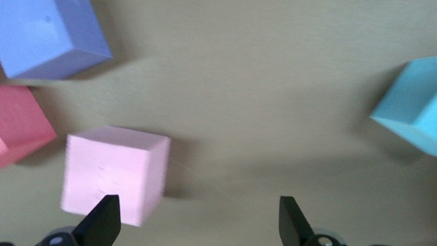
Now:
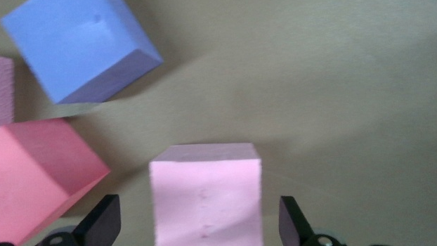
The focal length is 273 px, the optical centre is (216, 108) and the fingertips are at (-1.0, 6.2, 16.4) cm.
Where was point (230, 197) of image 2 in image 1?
[122, 174]
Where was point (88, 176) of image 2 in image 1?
[34, 137]
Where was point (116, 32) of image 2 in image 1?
[60, 33]
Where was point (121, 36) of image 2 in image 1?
[63, 37]
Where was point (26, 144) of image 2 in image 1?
out of view
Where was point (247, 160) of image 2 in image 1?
[138, 149]
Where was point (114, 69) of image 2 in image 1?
[56, 60]
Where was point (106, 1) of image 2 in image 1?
[56, 7]
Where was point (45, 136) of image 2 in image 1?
[4, 99]
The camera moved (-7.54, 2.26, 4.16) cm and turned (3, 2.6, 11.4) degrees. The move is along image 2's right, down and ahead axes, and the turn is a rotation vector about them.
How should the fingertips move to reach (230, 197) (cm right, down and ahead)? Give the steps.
Match in image 1: (122, 174)
Lens distortion: small
With the camera's turn undone = (122, 174) rotated by (-3, -2.6, -11.4) degrees = (123, 210)
Shift in x = 123 − 230 = -107 px
Pixels from centre = 123 − 216 = -93 px
Depth = (focal length × move right − pixels from centre × move ahead) ÷ shift = (273 × (-7.54) − (-93) × 4.16) ÷ (-107) = (-2058.42 − (-386.88)) ÷ (-107) = -1671.54 ÷ (-107) = 15.6 cm
Right of the camera = (x − centre x) × depth ÷ focal length = (230 − 216) × 15.6 ÷ 273 = 0.8 cm
Down from the camera = (y − centre y) × depth ÷ focal length = (197 − 108) × 15.6 ÷ 273 = 5.1 cm
From the fingertips = (right, down, depth) − fingertips = (0.8, 5.1, 15.6) − (-1.0, 6.2, 16.4) = (1.8, -1.1, -0.8) cm
Would the fingertips close on that exact spot? maybe
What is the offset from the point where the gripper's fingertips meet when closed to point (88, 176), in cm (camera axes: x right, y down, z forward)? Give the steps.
Match in image 1: (34, 137)
Lens distortion: small
With the camera's turn undone = (34, 137) rotated by (-3, -2.6, -11.4) degrees = (25, 191)
Shift in x = 25 − 88 = -63 px
Pixels from centre = 25 − 216 = -191 px
Depth = (focal length × move right − pixels from centre × move ahead) ÷ shift = (273 × (-7.54) − (-191) × 4.16) ÷ (-63) = (-2058.42 − (-794.56)) ÷ (-63) = -1263.86 ÷ (-63) = 20.1 cm
Right of the camera = (x − centre x) × depth ÷ focal length = (88 − 216) × 20.1 ÷ 273 = -9.4 cm
Down from the camera = (y − centre y) × depth ÷ focal length = (176 − 108) × 20.1 ÷ 273 = 5.0 cm
From the fingertips = (right, down, depth) − fingertips = (-9.4, 5.0, 20.1) − (-1.0, 6.2, 16.4) = (-8.4, -1.2, 3.7) cm
Would the fingertips close on that exact spot? no
